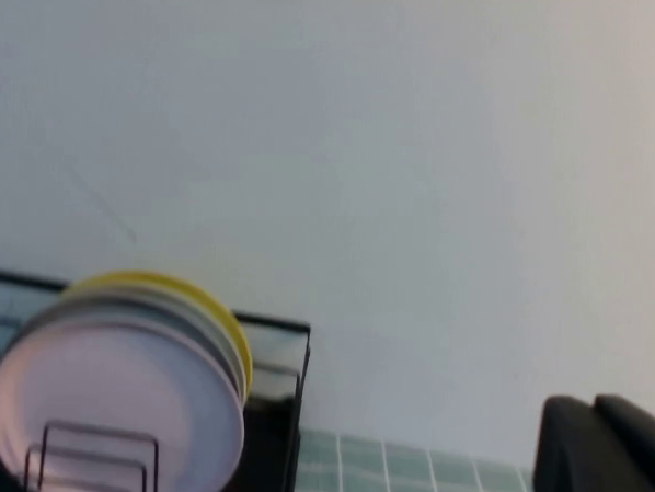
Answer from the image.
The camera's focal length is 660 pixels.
Measured from the camera, pixel (92, 45) is 529 millimetres away.
The camera sees pixel (607, 476) at a depth of 86 millimetres.
The camera is separated from pixel (98, 368) by 479 millimetres.
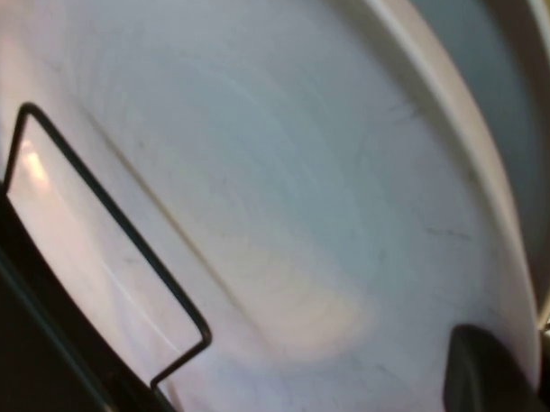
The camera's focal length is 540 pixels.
Measured from the camera, pixel (490, 332) is 106 millimetres away.
The camera sees pixel (464, 331) at a depth of 109 millimetres.
The camera is separated from pixel (484, 369) by 93 millimetres.
